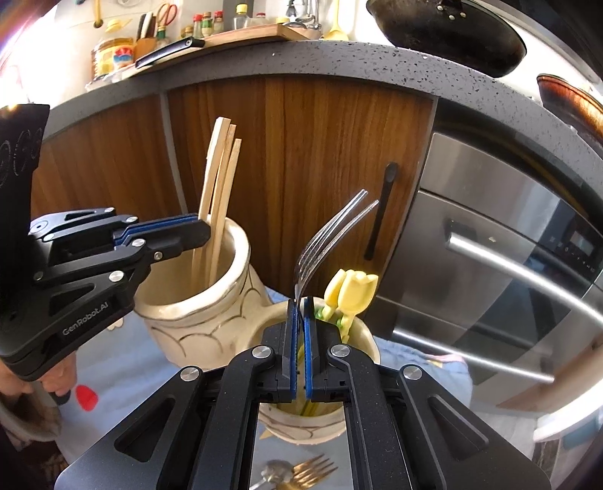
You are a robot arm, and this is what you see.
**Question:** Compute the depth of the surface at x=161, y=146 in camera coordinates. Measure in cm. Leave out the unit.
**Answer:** 39.0

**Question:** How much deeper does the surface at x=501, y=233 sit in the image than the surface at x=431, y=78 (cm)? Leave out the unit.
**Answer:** 7.1

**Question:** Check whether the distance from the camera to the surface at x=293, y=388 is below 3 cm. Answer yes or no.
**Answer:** No.

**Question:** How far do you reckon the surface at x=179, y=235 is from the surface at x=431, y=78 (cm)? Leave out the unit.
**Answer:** 25.0

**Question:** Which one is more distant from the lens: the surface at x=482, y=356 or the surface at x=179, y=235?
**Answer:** surface at x=482, y=356

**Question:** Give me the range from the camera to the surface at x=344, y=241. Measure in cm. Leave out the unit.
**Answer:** 36.1

